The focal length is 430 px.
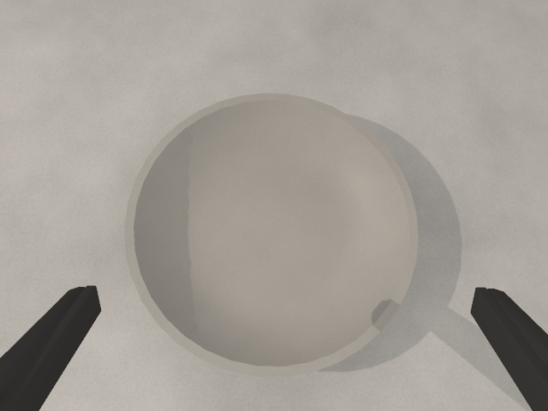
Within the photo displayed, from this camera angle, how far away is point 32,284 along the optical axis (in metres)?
0.151

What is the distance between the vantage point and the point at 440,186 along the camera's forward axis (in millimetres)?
170

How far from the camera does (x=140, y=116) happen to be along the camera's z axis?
0.173 meters

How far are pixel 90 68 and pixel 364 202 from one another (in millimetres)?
126

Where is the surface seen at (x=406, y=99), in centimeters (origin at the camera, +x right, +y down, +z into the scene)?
(5.6, -4.5, 18.2)

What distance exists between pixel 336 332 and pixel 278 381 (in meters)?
0.027

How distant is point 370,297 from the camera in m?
0.143

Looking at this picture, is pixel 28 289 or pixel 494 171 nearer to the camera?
pixel 28 289

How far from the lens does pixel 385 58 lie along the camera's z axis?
0.188 meters

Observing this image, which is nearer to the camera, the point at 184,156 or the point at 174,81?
the point at 184,156

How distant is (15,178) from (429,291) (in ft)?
0.528

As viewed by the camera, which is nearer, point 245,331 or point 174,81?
point 245,331

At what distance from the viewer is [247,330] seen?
14.1 centimetres

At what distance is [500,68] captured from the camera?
0.189 m

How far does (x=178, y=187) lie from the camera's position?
15.5 cm

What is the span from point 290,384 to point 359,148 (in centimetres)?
8.7

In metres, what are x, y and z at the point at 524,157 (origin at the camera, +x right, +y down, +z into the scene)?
(0.103, -0.020, 0.176)

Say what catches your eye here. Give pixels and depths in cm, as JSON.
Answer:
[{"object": "bowl", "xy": [271, 235], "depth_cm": 15.6}]
